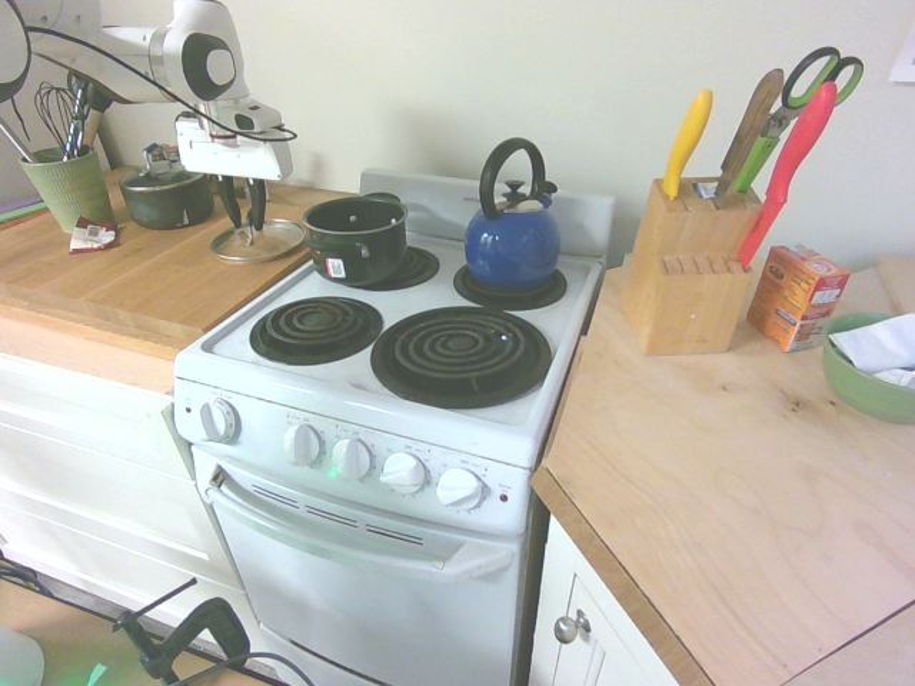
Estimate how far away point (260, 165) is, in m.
0.890
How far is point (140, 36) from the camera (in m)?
0.726
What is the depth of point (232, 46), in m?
0.814
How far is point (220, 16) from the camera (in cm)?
78.8
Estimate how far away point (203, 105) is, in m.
0.836
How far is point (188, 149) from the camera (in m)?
0.920
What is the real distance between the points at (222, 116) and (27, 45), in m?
0.427
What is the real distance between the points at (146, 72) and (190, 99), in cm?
5.8
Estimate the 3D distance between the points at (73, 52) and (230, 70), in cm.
24.9
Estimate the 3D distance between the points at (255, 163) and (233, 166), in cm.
4.4
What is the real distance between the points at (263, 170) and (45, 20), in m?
0.390
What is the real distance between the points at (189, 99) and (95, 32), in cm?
20.0
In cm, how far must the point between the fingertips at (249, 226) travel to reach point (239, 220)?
2.1
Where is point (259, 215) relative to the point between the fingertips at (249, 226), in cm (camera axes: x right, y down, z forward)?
2.8, -1.4, -2.9
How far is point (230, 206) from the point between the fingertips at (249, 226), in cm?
4.5
